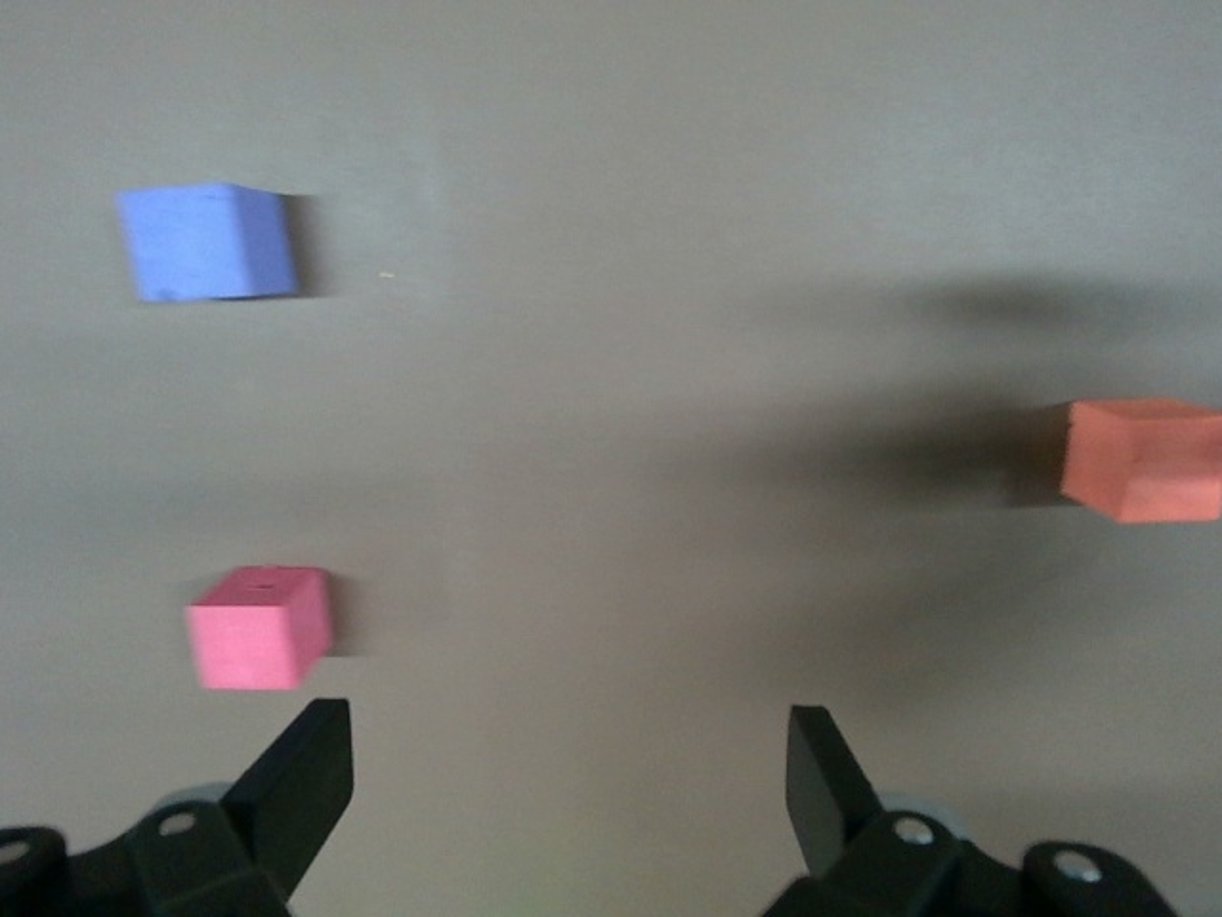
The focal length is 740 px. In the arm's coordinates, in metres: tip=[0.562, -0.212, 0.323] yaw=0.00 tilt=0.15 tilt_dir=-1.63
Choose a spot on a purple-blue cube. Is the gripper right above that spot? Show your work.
Purple-blue cube: at (201, 239)
Spot straight below the gripper: (605, 443)
Error right in the image ≈ -0.214 m
Error up in the image ≈ 0.129 m
Image right, in the arm's axes = (cos(yaw), sin(yaw)) = (cos(0.00), sin(0.00)) = (1.000, 0.000)
Image up, in the arm's axes = (-sin(yaw), cos(yaw)) = (0.000, 1.000)
Move = error right * image right + error up * image up = -0.214 * (1.000, 0.000) + 0.129 * (0.000, 1.000) = (-0.214, 0.129) m
Target = tip + move = (0.562, -0.212) + (-0.214, 0.129) = (0.348, -0.083) m
Distance to move = sqrt((-0.214)^2 + 0.129^2) = 0.250 m
Lined up (within 0.02 m)? 0.250 >= 0.02, so no
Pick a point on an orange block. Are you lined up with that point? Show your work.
Orange block: at (1142, 457)
Spot straight below the gripper: (605, 443)
Error right in the image ≈ 0.310 m
Error up in the image ≈ 0.001 m
Image right, in the arm's axes = (cos(yaw), sin(yaw)) = (cos(0.00), sin(0.00)) = (1.000, 0.000)
Image up, in the arm's axes = (-sin(yaw), cos(yaw)) = (0.000, 1.000)
Move = error right * image right + error up * image up = 0.310 * (1.000, 0.000) + 0.001 * (0.000, 1.000) = (0.310, 0.001) m
Target = tip + move = (0.562, -0.212) + (0.310, 0.001) = (0.872, -0.211) m
Distance to move = sqrt(0.310^2 + 0.001^2) = 0.310 m
Lined up (within 0.02 m)? 0.310 >= 0.02, so no
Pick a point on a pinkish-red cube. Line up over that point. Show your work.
Pinkish-red cube: at (260, 625)
Spot straight below the gripper: (605, 443)
Error right in the image ≈ -0.217 m
Error up in the image ≈ -0.102 m
Image right, in the arm's axes = (cos(yaw), sin(yaw)) = (cos(0.00), sin(0.00)) = (1.000, 0.000)
Image up, in the arm's axes = (-sin(yaw), cos(yaw)) = (0.000, 1.000)
Move = error right * image right + error up * image up = -0.217 * (1.000, 0.000) + (-0.102) * (0.000, 1.000) = (-0.217, -0.102) m
Target = tip + move = (0.562, -0.212) + (-0.217, -0.102) = (0.345, -0.314) m
Distance to move = sqrt((-0.217)^2 + (-0.102)^2) = 0.240 m
Lined up already (within 0.02 m)? 0.240 >= 0.02, so no
